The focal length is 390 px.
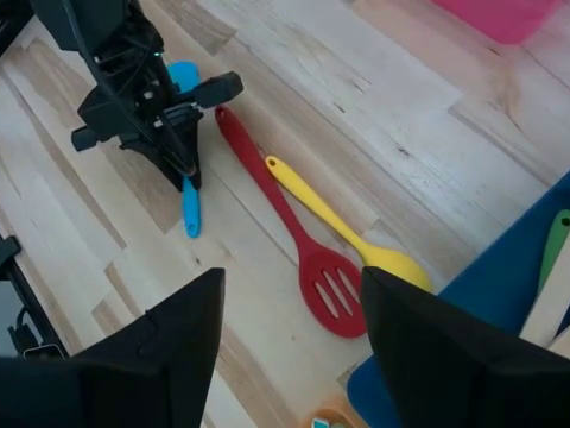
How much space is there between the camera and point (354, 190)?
373mm

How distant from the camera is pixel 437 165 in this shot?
14.04 inches

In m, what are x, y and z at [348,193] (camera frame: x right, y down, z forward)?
(0.060, -0.020, 0.374)

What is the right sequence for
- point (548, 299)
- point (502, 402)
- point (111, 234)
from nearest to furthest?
point (502, 402) < point (548, 299) < point (111, 234)

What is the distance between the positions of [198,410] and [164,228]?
0.36 meters

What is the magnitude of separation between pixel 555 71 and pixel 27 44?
2.107 ft

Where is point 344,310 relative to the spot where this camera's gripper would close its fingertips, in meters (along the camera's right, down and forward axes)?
(0.051, 0.068, 0.240)

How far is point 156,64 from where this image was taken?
338mm

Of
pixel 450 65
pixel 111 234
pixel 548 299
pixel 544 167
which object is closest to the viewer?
pixel 548 299

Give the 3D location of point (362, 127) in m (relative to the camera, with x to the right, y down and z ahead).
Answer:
(0.075, -0.084, 0.380)

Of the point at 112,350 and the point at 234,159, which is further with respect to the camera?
the point at 234,159

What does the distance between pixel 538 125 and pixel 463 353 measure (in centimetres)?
34.7

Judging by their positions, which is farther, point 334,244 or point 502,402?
point 334,244

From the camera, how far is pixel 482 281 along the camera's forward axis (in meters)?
0.33

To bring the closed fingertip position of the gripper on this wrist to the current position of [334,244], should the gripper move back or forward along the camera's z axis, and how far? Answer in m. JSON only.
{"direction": "forward", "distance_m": 0.259}

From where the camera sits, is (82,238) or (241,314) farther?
(82,238)

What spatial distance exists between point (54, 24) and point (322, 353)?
34.9cm

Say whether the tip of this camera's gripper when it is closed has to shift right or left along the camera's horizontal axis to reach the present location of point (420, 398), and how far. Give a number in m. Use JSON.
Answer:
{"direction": "right", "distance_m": 0.024}

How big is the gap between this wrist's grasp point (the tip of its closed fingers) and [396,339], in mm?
33

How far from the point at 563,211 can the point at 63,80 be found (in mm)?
577

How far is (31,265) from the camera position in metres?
0.47

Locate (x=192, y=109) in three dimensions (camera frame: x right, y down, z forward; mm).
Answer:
(-90, -101, 369)

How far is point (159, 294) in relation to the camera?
41.2cm

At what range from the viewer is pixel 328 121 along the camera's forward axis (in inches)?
15.37

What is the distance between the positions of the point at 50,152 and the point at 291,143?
32.9 cm

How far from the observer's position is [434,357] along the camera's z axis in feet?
0.24

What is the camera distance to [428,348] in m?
0.07
